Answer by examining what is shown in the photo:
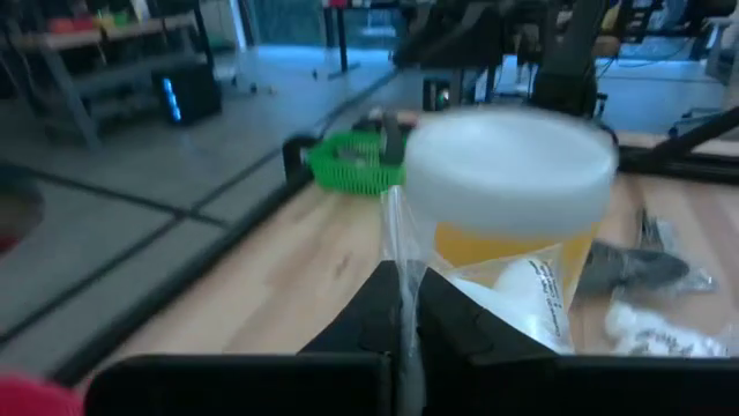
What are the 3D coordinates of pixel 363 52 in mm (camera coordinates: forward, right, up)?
(4613, -108, 1966)

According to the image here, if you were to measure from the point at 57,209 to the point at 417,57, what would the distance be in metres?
2.79

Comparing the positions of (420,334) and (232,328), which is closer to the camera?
(420,334)

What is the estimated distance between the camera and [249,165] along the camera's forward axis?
266.0 centimetres

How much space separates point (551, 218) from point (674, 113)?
3.73 m

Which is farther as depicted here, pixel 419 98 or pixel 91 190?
pixel 419 98

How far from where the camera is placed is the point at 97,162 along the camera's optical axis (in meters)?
2.87

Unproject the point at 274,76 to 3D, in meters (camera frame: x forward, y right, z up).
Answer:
(4.662, -1.221, 1.684)

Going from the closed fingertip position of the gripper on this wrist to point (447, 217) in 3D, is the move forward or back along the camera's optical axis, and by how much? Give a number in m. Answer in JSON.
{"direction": "forward", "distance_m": 0.069}

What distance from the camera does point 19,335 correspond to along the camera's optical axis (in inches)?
58.23

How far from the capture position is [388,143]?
0.56 meters

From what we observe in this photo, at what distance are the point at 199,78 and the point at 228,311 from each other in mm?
3538

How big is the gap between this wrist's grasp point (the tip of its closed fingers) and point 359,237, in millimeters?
379

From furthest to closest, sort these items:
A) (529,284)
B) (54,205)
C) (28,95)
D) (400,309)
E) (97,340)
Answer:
(28,95) > (54,205) > (97,340) > (529,284) > (400,309)

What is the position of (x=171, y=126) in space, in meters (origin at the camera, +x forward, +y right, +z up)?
(3.433, -1.852, 0.785)

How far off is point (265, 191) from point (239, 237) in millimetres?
1920

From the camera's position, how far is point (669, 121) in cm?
283.5

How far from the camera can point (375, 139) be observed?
59.5cm

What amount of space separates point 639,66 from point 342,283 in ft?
14.99

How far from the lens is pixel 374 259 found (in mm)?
449

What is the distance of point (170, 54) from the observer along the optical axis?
339.9 centimetres

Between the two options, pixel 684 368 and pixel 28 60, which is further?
pixel 28 60

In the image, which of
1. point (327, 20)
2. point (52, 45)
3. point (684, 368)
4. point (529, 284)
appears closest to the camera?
point (684, 368)

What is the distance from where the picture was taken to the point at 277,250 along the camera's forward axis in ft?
1.55

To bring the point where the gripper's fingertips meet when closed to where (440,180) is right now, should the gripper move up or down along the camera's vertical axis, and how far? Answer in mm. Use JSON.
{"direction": "up", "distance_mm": 33}

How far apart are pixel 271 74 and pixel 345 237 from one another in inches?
189.12

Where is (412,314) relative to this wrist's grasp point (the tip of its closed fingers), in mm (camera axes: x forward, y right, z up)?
(-22, 0, -5)
